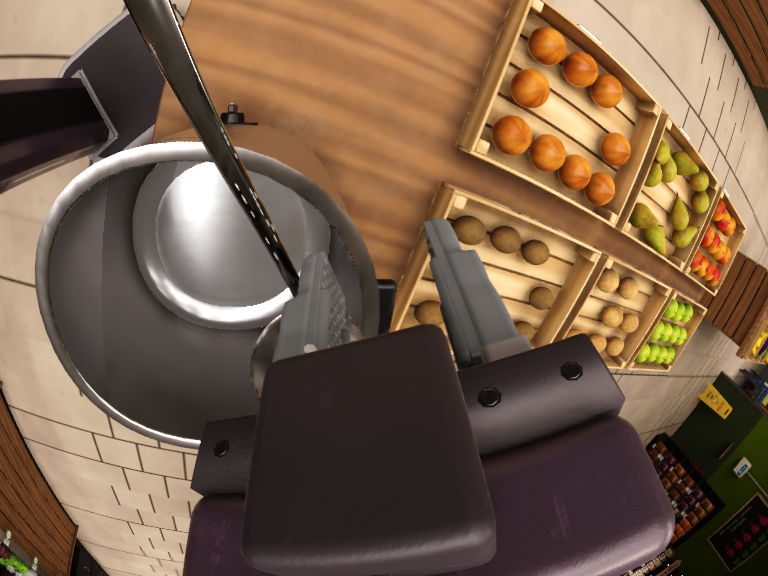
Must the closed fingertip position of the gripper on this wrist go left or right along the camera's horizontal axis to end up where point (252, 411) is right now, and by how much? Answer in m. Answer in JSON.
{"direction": "left", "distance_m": 0.159}

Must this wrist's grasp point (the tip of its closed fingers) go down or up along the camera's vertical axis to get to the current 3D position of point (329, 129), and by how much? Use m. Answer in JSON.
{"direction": "up", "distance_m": 0.227}

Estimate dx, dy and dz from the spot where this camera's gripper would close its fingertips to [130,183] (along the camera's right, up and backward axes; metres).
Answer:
(-0.297, 0.112, -0.180)

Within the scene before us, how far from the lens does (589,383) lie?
0.199 ft

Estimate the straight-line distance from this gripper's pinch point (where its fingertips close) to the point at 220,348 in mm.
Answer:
424

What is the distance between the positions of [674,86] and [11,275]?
3.572 metres

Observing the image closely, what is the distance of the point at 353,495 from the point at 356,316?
1.007 feet

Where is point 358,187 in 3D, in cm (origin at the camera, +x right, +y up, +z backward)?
(-4.1, 16.0, -55.7)

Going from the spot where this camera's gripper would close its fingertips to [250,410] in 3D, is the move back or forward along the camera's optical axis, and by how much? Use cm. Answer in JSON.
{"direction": "forward", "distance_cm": 24.4}

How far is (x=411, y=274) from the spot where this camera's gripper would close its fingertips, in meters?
0.464

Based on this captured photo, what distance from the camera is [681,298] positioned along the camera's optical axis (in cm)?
98.1

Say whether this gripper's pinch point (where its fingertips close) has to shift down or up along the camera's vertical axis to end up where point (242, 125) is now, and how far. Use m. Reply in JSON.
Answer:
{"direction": "up", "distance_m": 0.185}

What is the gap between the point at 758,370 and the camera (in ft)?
18.747

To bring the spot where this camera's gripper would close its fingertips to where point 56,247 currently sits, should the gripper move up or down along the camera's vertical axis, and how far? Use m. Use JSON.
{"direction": "up", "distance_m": 0.023}

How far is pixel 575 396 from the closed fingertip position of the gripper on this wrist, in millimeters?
110

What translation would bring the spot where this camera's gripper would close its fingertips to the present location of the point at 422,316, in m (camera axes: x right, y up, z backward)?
(0.072, -0.064, -0.501)

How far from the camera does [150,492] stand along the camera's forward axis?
1906 millimetres

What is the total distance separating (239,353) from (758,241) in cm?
489.1

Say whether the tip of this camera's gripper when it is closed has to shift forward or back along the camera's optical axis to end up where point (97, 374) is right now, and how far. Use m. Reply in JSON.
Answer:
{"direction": "forward", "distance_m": 0.139}

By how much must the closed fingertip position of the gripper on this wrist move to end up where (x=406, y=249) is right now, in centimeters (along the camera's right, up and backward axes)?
(4.1, 5.7, -47.5)
